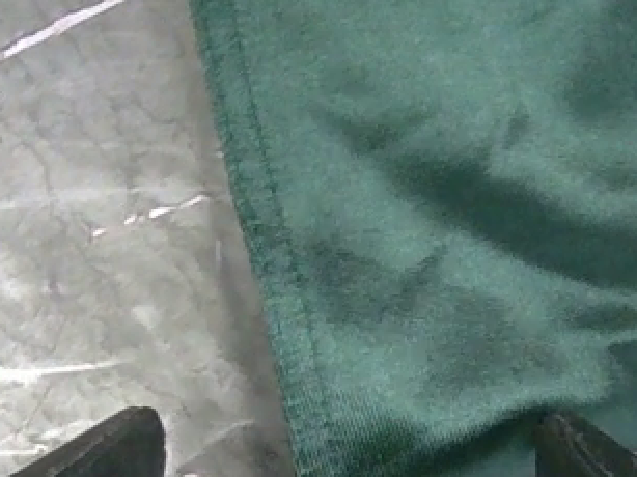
Estimate the distance between the camera and the point at (237, 79).
=> 160 millimetres.
Looking at this photo, what's the depth of the point at (499, 289)?
=> 165 millimetres.
Tell me the distance between the point at (160, 152) and the point at (351, 380).
=> 53 millimetres.
Judging from the image, how far is the point at (237, 79) from the point at (499, 289)?
=> 60 millimetres.
For the log: distance between the point at (237, 345) and the point at (411, 388)?
=> 33 millimetres.
Depth reading at the point at (160, 152)?
=> 164 millimetres.
Where along the depth axis is the point at (351, 380), counting from the camera?
=> 160 millimetres.
